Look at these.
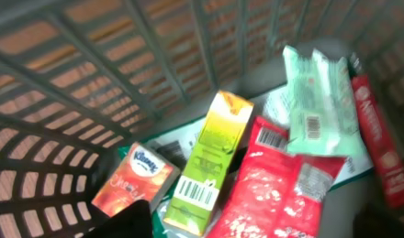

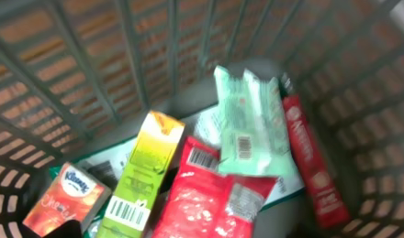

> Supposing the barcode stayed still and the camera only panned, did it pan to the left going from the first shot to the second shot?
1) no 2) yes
1
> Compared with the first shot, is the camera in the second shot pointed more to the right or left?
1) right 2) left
1
